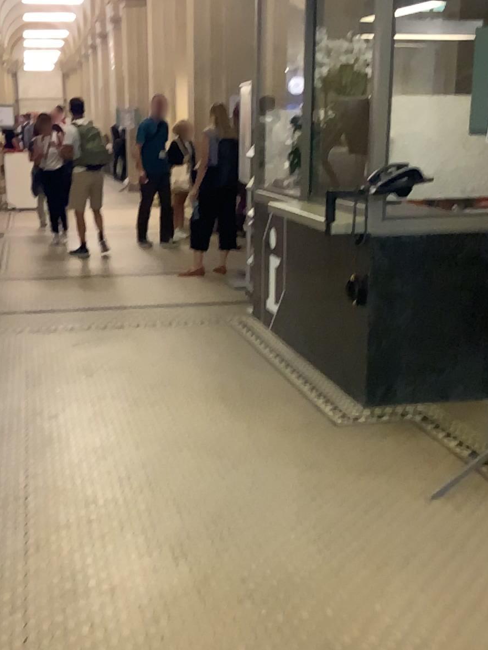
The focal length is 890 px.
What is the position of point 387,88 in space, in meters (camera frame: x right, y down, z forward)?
(0.71, -1.17, 4.48)

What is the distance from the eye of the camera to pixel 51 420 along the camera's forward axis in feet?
14.4

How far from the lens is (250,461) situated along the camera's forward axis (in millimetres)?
3913

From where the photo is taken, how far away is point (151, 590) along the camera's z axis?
2818 mm

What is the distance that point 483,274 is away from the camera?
473 centimetres

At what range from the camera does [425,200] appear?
4.61m

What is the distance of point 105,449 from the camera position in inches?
158

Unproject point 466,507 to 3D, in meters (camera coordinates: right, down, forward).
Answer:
(0.86, 0.71, 3.48)

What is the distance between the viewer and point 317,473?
12.4 feet

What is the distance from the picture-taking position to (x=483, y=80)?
134 inches

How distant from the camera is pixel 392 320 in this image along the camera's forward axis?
4702 millimetres

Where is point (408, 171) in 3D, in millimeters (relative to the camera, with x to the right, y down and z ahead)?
(826, -772, 4551)

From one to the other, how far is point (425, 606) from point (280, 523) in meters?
0.72
